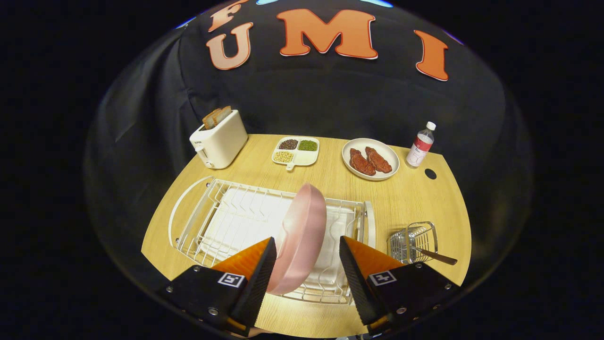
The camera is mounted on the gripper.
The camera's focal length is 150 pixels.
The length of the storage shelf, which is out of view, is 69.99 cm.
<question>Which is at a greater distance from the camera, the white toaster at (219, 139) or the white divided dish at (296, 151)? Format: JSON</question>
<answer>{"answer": "white divided dish"}</answer>
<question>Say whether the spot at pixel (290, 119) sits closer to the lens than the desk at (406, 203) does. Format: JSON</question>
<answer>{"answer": false}</answer>
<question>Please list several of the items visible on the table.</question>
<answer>Toaster, divided dish, plate, bottle, dish rack, wire basket</answer>
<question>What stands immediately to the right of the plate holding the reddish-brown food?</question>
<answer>A bottle with a white cap</answer>
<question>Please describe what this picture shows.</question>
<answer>A two-fingered gripper is positioned at a pink, rounded object above a rack on a wooden table, with kitchen items arranged around it and a dark curtain behind.</answer>
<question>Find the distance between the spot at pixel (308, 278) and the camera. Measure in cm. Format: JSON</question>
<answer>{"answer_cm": 24.3}</answer>
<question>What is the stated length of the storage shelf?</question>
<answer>69.99 cm</answer>
